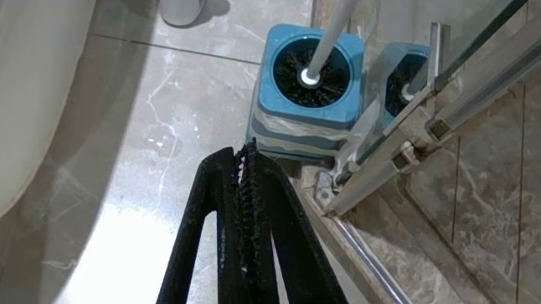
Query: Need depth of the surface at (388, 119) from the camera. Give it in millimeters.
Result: 459 mm
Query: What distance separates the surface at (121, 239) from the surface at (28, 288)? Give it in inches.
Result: 4.9 in
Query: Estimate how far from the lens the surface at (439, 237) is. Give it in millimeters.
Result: 649 mm
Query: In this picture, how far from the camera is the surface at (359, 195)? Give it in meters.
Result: 0.532 m
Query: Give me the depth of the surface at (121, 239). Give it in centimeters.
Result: 63.3 cm
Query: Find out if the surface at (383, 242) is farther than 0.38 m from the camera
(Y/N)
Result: Y
